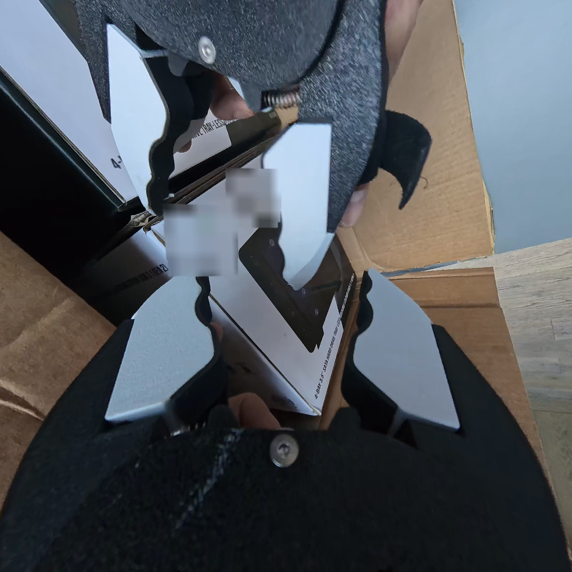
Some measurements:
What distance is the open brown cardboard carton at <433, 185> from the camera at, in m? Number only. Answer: 0.277
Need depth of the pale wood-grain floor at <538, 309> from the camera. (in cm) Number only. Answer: 122.7
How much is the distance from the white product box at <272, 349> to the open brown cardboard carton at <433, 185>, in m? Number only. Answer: 0.259
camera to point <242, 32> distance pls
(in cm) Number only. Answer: 6.7
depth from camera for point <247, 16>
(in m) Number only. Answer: 0.064
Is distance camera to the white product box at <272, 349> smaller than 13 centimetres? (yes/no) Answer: no
